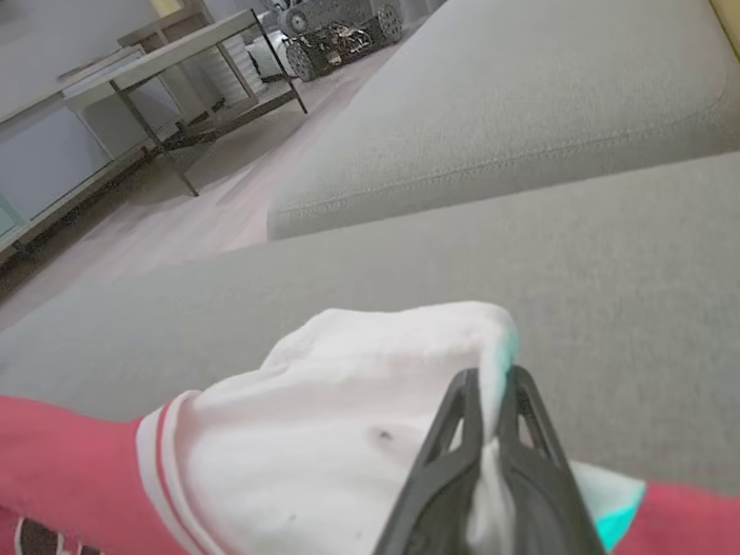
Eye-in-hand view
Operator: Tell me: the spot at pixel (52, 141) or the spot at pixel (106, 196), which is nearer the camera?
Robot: spot at pixel (52, 141)
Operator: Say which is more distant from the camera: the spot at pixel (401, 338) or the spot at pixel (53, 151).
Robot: spot at pixel (53, 151)
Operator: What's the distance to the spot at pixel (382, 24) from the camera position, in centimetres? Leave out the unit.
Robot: 324
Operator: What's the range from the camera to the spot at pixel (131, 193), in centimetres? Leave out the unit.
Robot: 283
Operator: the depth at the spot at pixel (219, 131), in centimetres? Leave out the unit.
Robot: 258
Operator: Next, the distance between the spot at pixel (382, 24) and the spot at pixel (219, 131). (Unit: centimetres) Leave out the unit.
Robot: 128
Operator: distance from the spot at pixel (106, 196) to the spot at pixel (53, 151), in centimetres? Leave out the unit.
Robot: 52
